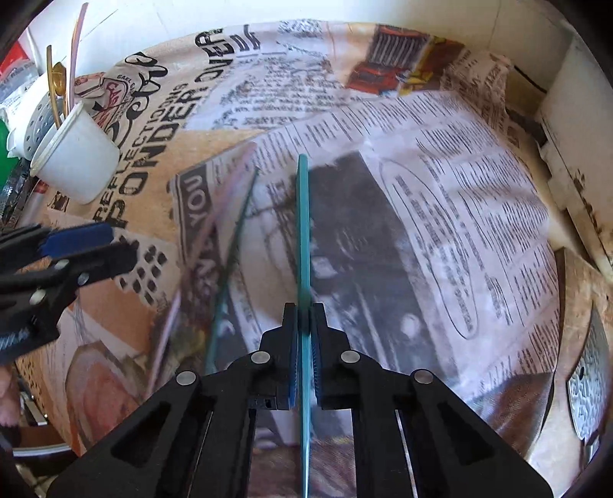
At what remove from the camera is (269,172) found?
0.530ft

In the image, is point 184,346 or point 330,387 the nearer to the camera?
point 330,387

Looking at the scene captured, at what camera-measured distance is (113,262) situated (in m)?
0.096

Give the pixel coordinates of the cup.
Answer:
[77, 157]

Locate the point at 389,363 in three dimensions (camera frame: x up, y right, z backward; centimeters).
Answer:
(-6.2, 5.0, -11.5)

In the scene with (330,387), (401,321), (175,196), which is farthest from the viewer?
(175,196)

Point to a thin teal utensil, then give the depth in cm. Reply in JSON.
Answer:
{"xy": [303, 230], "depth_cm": 13.5}

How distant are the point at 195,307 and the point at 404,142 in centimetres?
19.4

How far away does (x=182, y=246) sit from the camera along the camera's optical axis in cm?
15.1

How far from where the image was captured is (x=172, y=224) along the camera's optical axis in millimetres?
159

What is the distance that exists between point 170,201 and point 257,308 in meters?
0.113

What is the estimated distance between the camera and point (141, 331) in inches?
5.35

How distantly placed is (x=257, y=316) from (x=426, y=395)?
0.099 m

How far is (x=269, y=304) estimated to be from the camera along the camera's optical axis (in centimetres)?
13.2

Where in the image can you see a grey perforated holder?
(38,119)

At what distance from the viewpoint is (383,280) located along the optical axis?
129mm

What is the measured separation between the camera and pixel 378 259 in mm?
133

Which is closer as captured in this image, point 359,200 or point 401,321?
point 401,321

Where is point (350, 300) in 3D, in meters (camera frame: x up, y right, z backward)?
(-0.026, 0.028, -0.128)

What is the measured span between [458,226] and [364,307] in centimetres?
8.6
